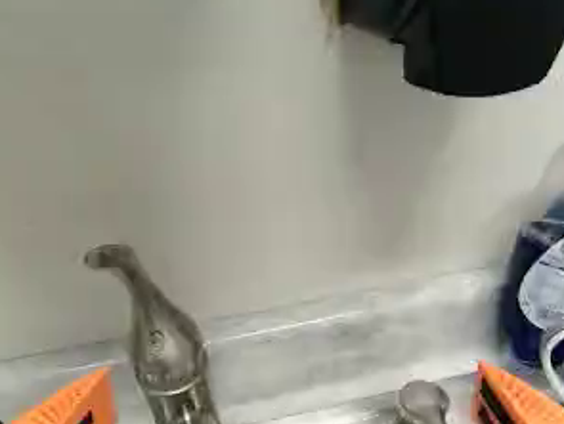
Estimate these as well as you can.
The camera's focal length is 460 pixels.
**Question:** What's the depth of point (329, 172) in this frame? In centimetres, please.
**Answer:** 37.0

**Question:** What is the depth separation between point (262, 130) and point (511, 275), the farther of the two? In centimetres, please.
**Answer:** 7.9

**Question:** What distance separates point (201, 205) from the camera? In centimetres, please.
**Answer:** 35.7

